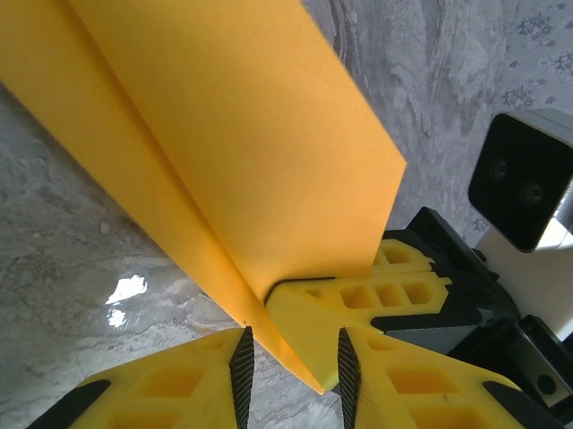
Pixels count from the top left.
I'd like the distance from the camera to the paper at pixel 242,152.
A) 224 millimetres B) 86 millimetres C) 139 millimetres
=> B
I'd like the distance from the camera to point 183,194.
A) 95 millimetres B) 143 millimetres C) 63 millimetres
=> A
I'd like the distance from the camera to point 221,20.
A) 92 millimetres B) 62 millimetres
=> B
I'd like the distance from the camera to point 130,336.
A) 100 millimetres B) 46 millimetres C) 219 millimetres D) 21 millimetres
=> A
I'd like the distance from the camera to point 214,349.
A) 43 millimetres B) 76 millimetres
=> B
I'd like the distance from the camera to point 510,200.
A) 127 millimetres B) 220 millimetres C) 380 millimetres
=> A
